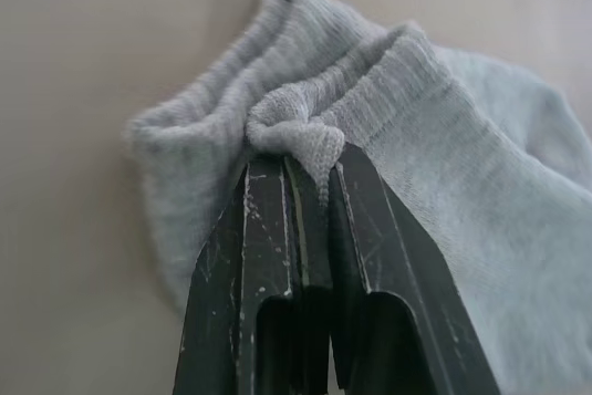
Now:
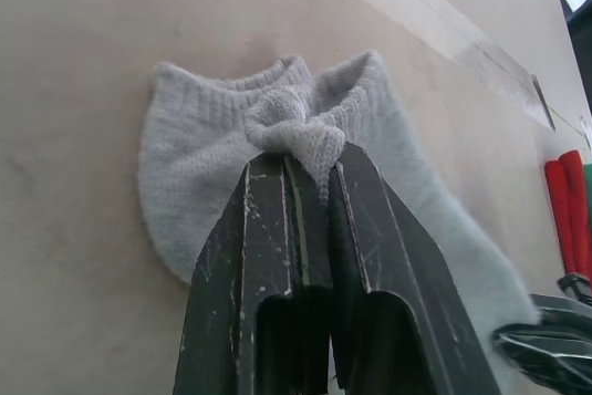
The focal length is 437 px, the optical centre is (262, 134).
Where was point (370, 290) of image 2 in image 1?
on the gripper
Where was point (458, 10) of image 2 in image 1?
out of view
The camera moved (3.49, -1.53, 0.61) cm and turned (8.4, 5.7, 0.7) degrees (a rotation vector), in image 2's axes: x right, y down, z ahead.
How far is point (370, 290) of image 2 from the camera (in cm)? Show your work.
Match in image 1: it moves with the camera, so can't triangulate
Estimated depth ~ 5.7 cm
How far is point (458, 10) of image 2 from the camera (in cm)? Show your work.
Match in image 1: out of view, so can't triangulate
Estimated depth ~ 31.4 cm
